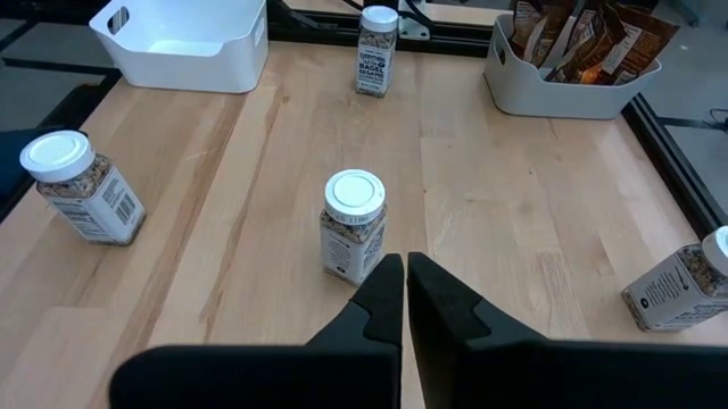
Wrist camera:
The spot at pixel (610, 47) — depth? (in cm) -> 47.2 centimeters
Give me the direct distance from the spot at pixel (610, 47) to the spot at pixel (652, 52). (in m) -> 0.048 meters
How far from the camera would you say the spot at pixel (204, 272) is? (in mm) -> 336 millimeters
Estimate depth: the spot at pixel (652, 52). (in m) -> 0.460 meters
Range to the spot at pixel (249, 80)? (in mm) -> 494 millimeters
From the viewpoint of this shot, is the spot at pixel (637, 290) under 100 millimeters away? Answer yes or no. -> no
